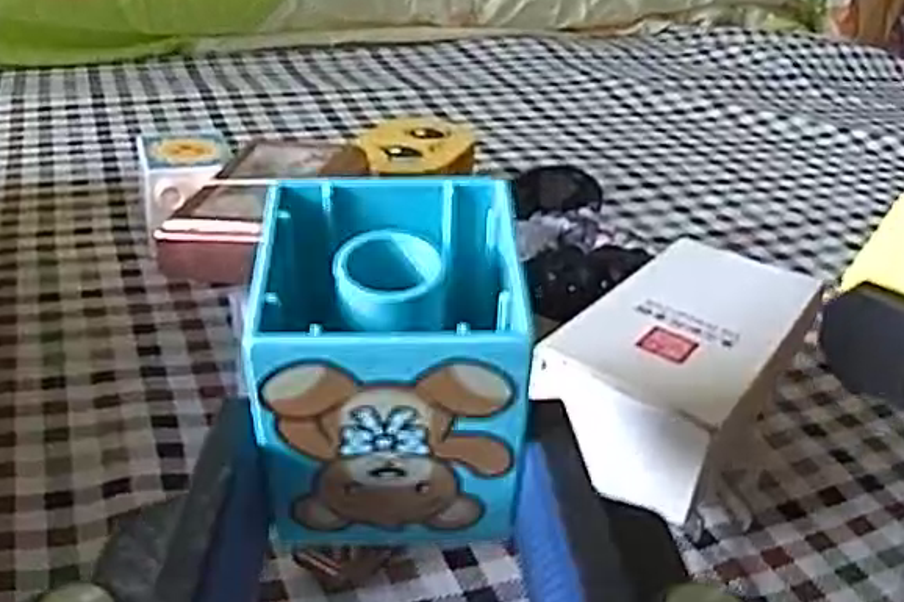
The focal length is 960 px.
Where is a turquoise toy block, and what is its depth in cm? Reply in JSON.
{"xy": [385, 327], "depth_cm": 10.9}
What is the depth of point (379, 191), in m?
0.12
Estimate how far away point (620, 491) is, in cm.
17.5
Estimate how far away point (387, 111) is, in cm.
48.1
